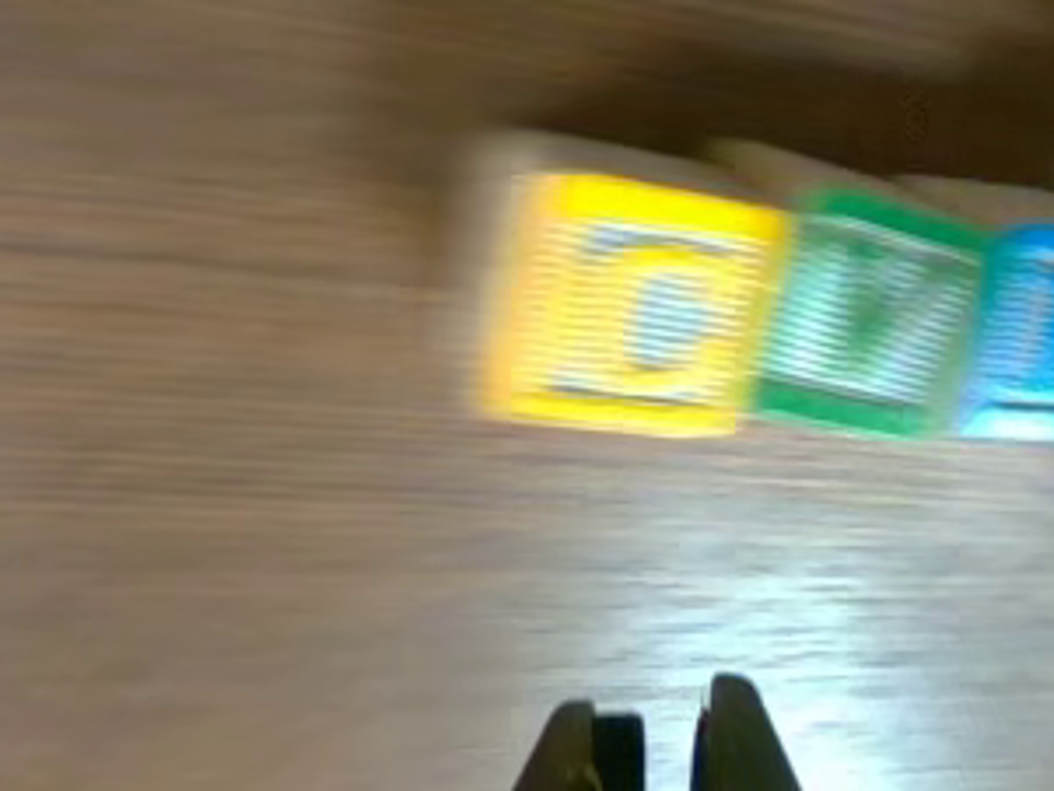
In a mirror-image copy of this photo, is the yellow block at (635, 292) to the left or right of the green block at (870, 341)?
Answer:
Right
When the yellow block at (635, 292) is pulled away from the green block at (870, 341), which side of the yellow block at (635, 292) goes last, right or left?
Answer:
Right
